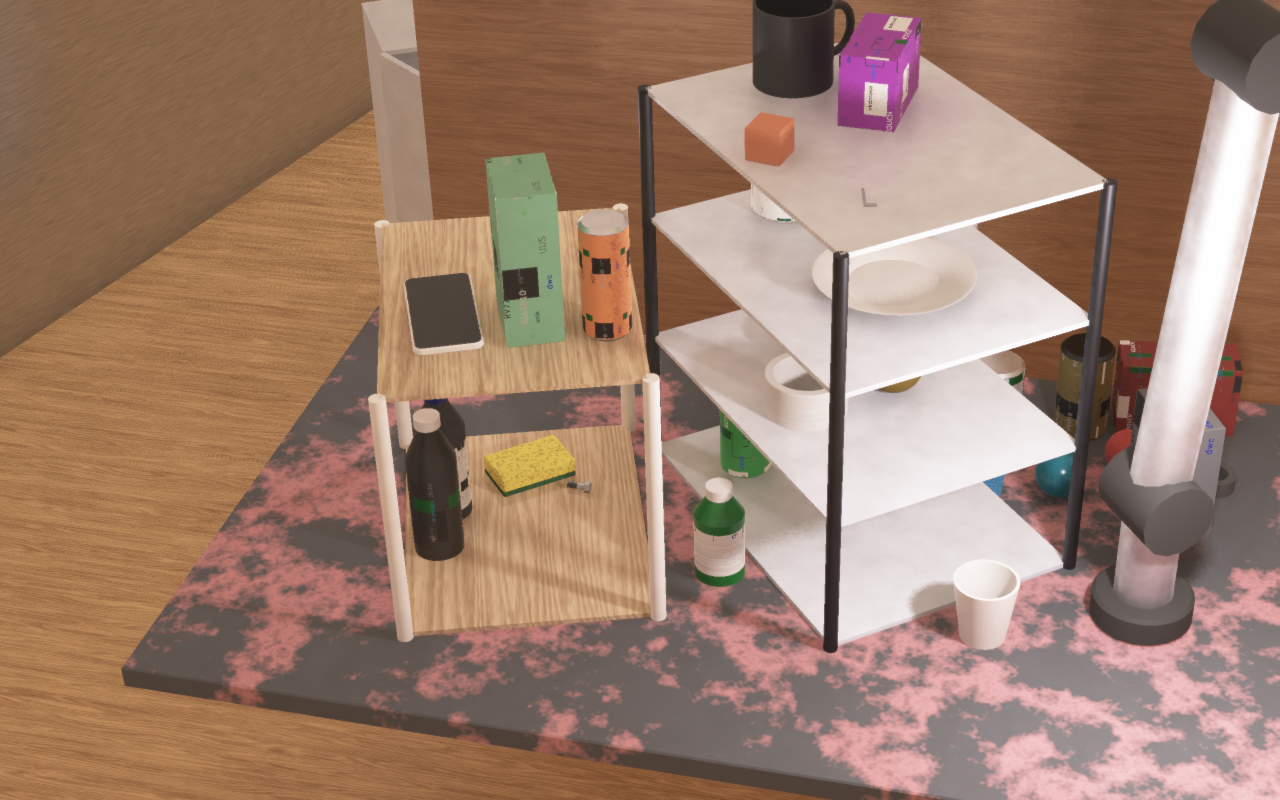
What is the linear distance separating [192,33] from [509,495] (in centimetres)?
243.9

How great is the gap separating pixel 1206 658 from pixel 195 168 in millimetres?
3082

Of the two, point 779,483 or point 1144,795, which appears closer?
point 1144,795

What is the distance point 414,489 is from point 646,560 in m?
0.278

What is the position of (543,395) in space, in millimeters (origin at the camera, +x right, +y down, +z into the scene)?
(-126, -6, 2672)

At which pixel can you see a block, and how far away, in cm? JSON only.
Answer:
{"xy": [769, 139], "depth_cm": 210.9}

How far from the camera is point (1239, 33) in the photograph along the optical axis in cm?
188.3

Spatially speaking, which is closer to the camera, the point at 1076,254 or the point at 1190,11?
the point at 1190,11

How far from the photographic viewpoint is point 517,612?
7.522 ft

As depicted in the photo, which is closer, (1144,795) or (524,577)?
(1144,795)

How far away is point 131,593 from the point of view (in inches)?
142.49

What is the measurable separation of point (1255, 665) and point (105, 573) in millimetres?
2187

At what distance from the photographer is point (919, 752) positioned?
6.874 feet

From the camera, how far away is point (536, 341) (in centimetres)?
217.4

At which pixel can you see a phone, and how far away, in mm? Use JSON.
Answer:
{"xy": [443, 314], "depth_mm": 2219}

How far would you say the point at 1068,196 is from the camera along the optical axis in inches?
81.04

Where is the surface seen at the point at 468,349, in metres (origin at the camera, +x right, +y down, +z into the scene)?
(-0.181, -0.053, 2.169)

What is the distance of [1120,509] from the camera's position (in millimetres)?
2169

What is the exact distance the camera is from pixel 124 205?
451.5 cm
